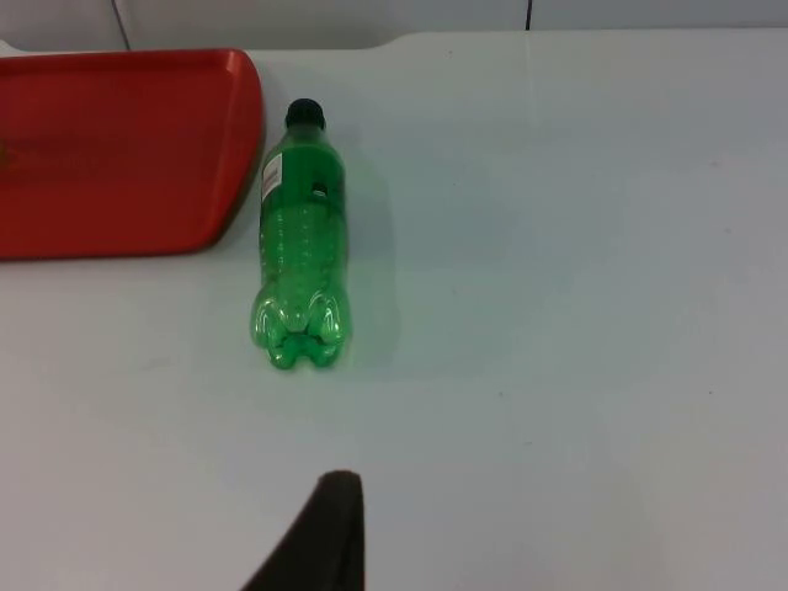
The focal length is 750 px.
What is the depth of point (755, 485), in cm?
41.9
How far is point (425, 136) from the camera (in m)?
0.629
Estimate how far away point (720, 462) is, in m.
0.429
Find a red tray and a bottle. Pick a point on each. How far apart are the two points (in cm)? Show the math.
Red tray: at (129, 148), depth ≈ 62.6 cm
Bottle: at (302, 308), depth ≈ 45.1 cm
Difference in the image plane ≈ 21.2 cm
Depth difference = 62.6 − 45.1 = 17.5 cm
Total distance = √(difference in the image plane² + depth difference²) = √(21.2² + 17.5²) = 27.5 cm
